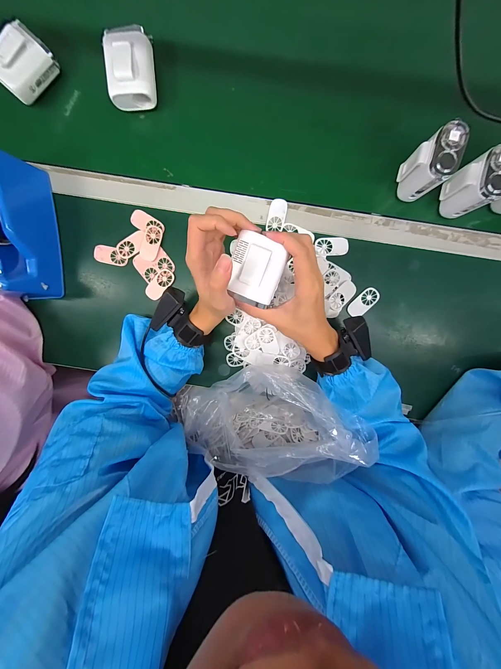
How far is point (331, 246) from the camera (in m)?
0.40
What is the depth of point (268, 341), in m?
0.40
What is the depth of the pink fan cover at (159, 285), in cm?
41.8
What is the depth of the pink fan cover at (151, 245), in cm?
40.7
